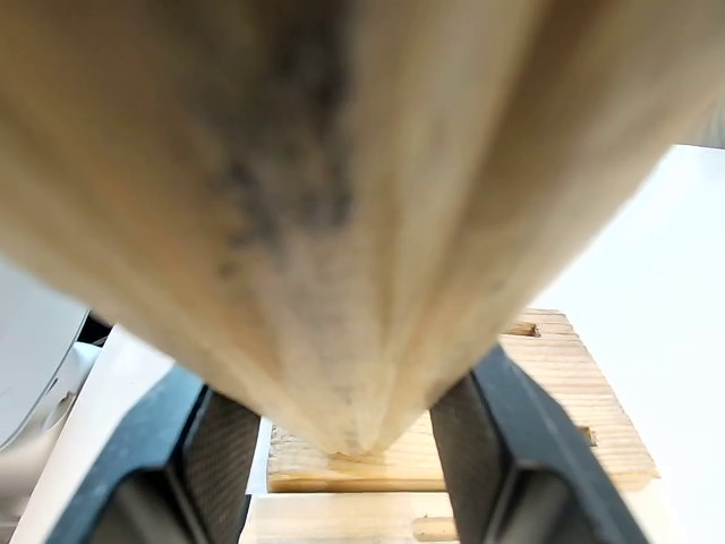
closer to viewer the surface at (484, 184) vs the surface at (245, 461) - The surface at (484, 184)
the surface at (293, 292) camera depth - 6 centimeters
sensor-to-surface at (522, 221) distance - 5 centimeters
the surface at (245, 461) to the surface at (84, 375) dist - 23 centimeters
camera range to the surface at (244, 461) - 8 centimeters
